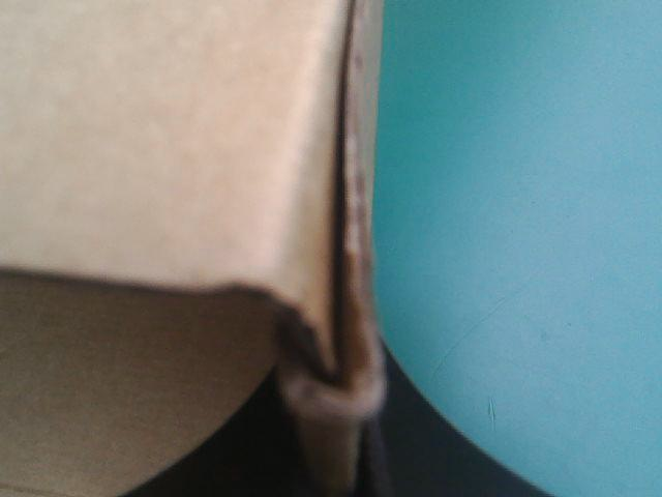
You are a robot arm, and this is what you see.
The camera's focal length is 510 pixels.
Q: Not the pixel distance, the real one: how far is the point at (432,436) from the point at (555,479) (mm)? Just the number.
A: 147
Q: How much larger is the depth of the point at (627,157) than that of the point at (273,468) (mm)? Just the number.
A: 161
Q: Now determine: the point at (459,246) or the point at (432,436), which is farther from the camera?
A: point at (459,246)
